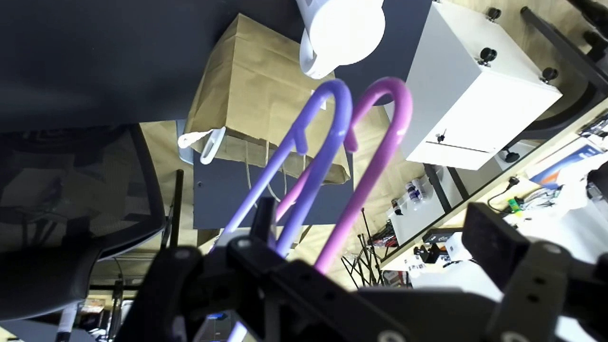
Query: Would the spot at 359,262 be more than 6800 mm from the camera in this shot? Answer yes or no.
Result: no
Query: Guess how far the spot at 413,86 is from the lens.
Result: 1486 mm
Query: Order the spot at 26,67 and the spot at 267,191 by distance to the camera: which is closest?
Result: the spot at 26,67
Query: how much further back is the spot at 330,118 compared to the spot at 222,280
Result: 577 mm
